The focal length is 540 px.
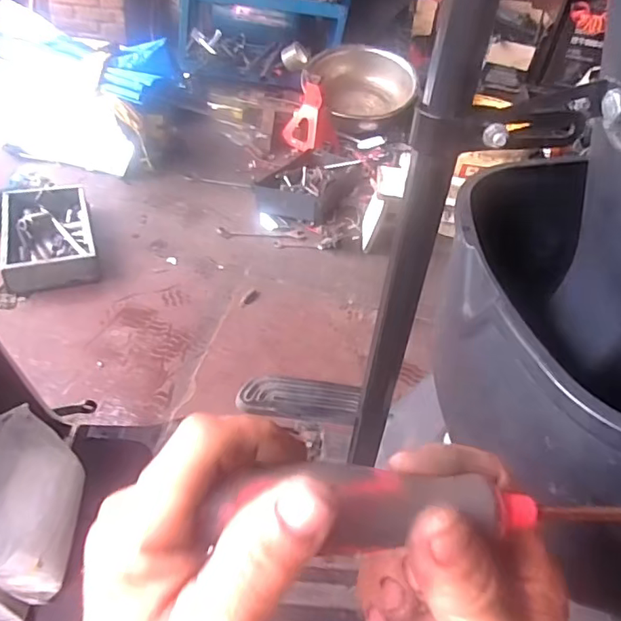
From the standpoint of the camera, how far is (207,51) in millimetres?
2191

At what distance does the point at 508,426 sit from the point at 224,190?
4.819ft

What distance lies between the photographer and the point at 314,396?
729 mm

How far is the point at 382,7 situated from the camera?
7.785 feet

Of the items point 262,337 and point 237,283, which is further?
point 237,283

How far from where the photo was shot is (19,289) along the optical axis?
1.192m

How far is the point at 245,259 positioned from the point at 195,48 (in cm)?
126.3

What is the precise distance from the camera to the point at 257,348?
1.159 metres

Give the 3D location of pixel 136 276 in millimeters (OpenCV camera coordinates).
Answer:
(-431, -86, 1309)

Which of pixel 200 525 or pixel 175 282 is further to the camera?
pixel 175 282

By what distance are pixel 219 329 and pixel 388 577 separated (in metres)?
1.025

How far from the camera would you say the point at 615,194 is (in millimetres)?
283

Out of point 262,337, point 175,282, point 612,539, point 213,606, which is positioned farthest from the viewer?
point 175,282

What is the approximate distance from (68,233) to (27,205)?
15.9 centimetres

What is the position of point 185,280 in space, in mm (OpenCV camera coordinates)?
(-317, -78, 1343)

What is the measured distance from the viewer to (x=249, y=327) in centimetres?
123.7

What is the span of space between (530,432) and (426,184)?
15.1 centimetres

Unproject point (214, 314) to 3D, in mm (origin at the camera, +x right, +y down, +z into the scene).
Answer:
(-229, 8, 1275)

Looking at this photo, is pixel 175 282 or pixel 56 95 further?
pixel 56 95

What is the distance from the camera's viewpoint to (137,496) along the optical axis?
0.597 feet

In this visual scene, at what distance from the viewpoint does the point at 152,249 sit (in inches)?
55.00

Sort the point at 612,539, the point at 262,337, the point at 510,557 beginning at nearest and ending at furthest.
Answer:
the point at 510,557, the point at 612,539, the point at 262,337

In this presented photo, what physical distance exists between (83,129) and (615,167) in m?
1.725
